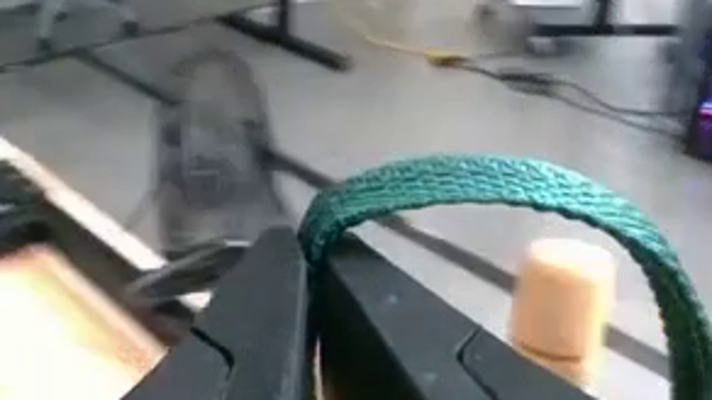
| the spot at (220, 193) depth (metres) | 1.57 |
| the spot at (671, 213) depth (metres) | 2.36 |
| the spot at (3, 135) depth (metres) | 2.35 |
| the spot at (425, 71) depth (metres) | 3.15 |
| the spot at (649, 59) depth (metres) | 3.34 |
